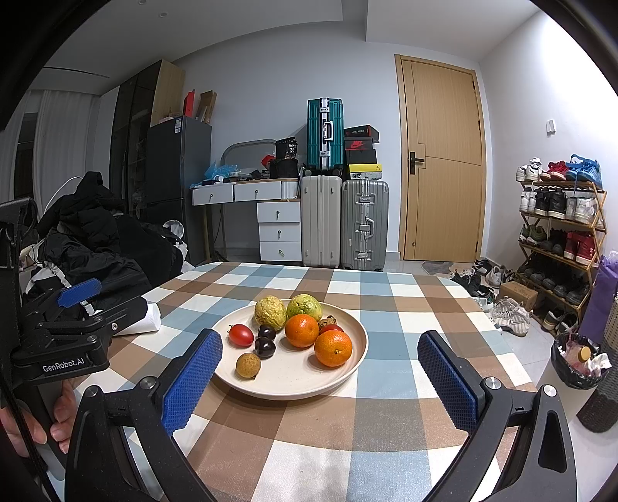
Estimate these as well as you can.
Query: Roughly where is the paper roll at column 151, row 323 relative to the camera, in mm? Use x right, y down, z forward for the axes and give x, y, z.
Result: (-266, 88, 297)
